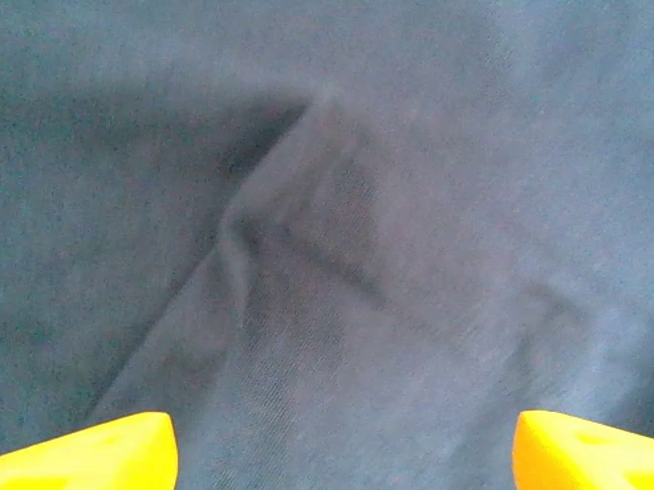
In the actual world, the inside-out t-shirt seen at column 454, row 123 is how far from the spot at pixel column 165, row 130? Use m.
0.072
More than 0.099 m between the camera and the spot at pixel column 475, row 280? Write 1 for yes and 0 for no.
1
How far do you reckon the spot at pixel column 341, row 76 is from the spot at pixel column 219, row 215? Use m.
0.045
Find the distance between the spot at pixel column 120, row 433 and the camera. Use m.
0.082
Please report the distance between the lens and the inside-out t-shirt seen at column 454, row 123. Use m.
0.136
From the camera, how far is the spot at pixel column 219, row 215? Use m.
0.120
